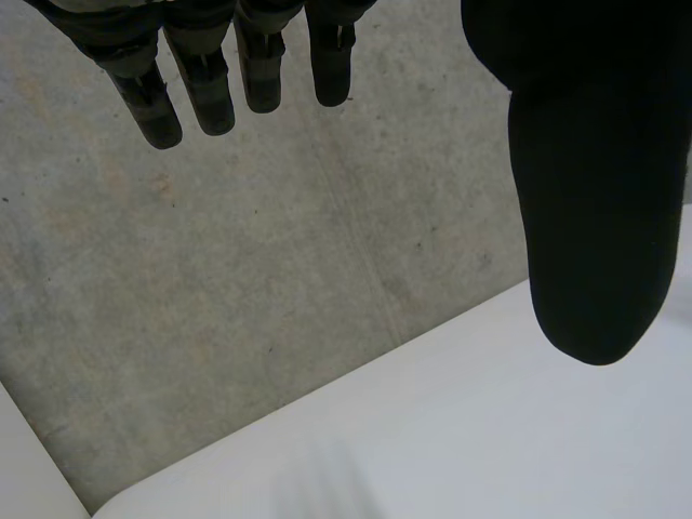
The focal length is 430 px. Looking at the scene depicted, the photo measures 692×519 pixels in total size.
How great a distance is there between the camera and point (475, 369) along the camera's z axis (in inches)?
23.98

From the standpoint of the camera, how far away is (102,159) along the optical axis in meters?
0.60

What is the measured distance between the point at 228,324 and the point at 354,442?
0.27 meters

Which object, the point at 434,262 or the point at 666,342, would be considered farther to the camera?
the point at 434,262

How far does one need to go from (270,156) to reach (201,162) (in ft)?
0.34

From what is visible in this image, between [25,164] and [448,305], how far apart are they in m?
0.69

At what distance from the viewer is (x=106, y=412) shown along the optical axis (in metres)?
0.65

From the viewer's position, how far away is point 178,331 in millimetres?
662

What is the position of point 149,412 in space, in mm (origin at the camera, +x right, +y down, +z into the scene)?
(-311, 236, 666)

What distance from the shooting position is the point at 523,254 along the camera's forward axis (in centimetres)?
80.6

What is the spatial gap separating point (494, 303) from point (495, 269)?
66mm

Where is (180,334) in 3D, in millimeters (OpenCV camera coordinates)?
(-261, 112, 663)

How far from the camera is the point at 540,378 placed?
0.55 metres

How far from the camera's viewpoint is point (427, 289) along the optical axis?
0.76 m

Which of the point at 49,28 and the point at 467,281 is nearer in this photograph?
the point at 49,28

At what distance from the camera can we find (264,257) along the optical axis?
68.1 centimetres

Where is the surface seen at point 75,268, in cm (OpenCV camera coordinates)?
(-39.6, 0.8, 61.3)

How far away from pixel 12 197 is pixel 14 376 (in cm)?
25.9

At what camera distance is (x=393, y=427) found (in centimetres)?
56.3

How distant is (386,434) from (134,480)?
426 millimetres
